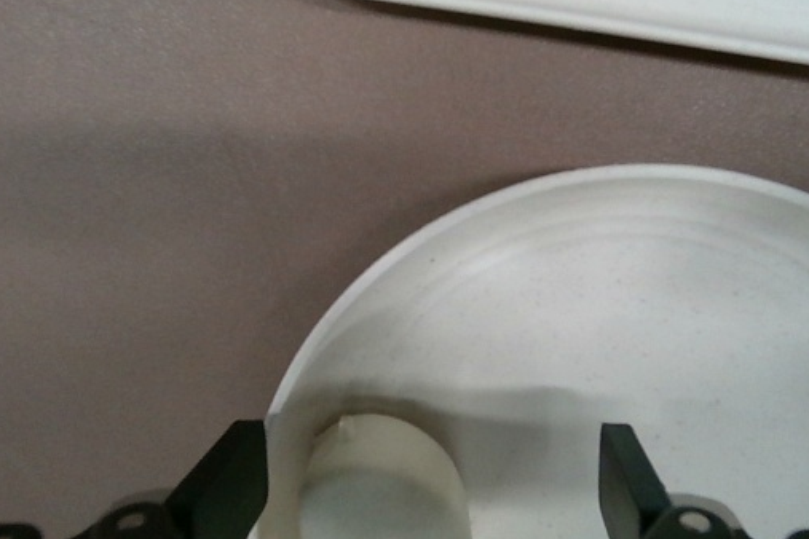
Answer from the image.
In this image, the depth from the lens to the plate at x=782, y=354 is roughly 16.6 cm.
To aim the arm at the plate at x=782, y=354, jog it 9.4 cm to the right and 2.8 cm up.
